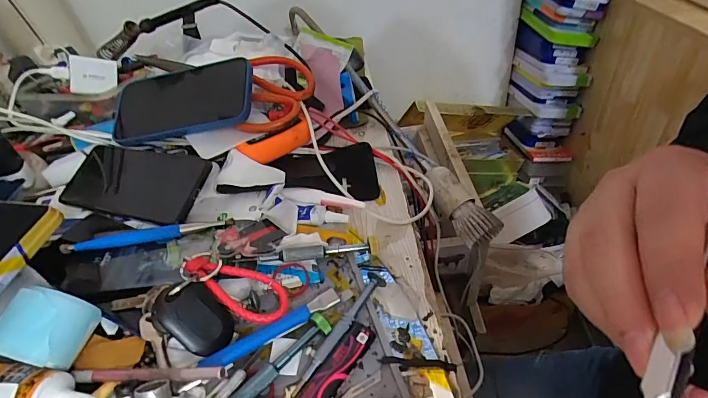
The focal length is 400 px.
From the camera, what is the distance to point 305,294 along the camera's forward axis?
1.091ft

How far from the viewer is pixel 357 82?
525 mm

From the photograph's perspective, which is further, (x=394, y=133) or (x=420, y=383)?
(x=394, y=133)

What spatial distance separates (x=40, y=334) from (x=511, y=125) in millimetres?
1092

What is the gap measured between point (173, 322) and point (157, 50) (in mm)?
511

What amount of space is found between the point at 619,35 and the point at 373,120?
652mm

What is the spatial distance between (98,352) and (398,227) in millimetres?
260

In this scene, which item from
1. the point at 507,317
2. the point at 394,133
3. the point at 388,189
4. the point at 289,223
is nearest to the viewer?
the point at 289,223

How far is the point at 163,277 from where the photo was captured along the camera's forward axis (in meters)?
0.323

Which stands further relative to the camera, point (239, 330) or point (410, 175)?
point (410, 175)

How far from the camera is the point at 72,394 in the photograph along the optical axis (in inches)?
10.23

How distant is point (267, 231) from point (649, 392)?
290 millimetres

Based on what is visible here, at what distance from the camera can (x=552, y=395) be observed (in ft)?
1.520

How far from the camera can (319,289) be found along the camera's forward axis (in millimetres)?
333

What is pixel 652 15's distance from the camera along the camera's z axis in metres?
0.728

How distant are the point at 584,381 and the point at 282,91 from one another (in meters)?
0.485

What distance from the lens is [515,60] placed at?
1.055 m

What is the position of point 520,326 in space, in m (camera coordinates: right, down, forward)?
(0.437, 0.336, 1.040)

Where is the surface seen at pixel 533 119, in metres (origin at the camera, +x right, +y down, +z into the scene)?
(0.442, -0.197, 0.978)

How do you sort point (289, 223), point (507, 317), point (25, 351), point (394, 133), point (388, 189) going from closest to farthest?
point (25, 351), point (289, 223), point (388, 189), point (394, 133), point (507, 317)

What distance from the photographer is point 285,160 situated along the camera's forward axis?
45.3 cm

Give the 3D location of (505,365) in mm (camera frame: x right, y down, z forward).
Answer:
(203, 223, 530)

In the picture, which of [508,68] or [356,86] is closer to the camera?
[356,86]
